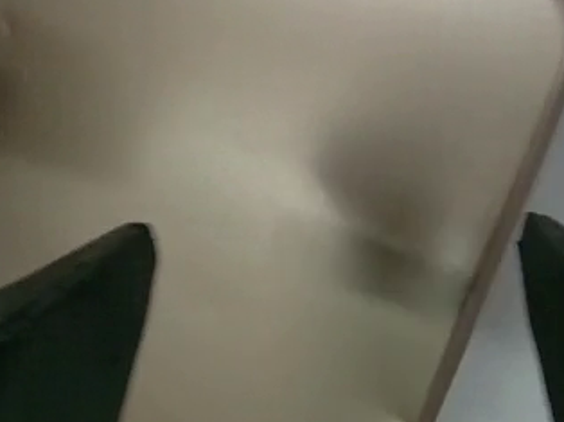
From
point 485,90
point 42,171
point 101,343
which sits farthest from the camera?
point 42,171

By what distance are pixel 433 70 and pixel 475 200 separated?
0.03 meters

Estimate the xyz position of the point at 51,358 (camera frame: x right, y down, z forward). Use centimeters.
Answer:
(-3.3, 2.1, 10.9)

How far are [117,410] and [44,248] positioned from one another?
10.2cm

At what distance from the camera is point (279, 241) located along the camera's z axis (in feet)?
0.63

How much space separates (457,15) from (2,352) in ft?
0.39

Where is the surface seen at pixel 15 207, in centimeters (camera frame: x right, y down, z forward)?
(-8.1, -0.2, 22.8)

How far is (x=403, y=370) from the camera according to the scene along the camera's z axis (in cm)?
18.5

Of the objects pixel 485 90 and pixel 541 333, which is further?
pixel 485 90

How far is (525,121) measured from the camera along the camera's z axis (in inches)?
6.26

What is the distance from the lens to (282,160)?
18.7 cm

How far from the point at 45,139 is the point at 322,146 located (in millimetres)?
88

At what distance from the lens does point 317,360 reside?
0.640ft

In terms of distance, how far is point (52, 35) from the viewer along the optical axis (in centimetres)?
21.0

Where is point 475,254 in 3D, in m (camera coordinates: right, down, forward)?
(0.047, 0.011, 0.170)

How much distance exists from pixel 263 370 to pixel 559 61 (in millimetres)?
114

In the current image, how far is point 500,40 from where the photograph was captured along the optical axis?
158 mm

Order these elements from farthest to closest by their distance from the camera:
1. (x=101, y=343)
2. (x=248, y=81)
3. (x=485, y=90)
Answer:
(x=248, y=81) → (x=485, y=90) → (x=101, y=343)

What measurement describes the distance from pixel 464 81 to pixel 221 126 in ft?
0.22

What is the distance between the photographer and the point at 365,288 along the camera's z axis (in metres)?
0.18

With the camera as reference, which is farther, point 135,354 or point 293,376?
point 293,376

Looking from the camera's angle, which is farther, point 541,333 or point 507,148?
point 507,148

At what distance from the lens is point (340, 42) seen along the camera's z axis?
174 mm
